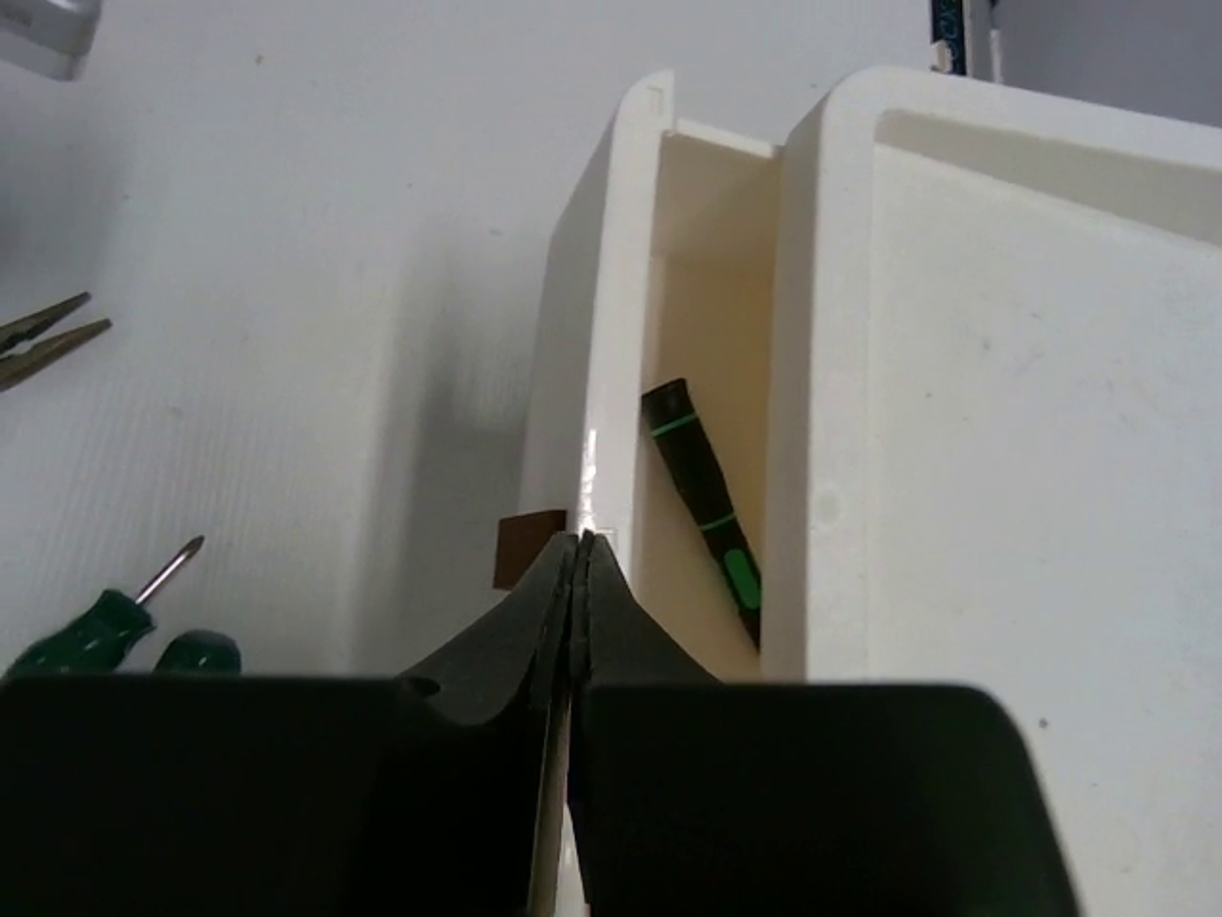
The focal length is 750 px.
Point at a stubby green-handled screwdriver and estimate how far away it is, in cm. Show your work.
Pixel: (104, 635)
Endpoints: (100, 597), (135, 645)
Apparent span = √((135 − 100)² + (645 − 597)²) = 59 px
True span ≈ 2.5 cm
Depth = focal length × true span / apparent span = 750 × 2.5 / 59 = 31.8 cm
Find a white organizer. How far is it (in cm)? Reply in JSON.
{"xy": [936, 314], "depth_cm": 20.5}
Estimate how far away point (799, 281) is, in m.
0.19
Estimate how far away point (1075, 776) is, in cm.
19.2
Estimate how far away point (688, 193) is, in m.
0.23
